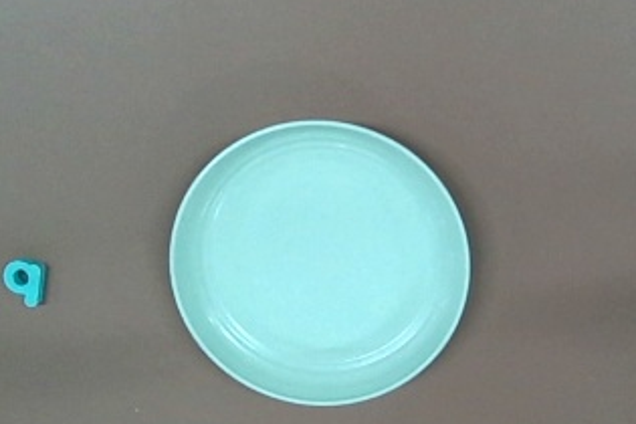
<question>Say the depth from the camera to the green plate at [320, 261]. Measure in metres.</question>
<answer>0.539 m</answer>
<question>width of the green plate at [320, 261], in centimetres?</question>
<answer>19.9 cm</answer>
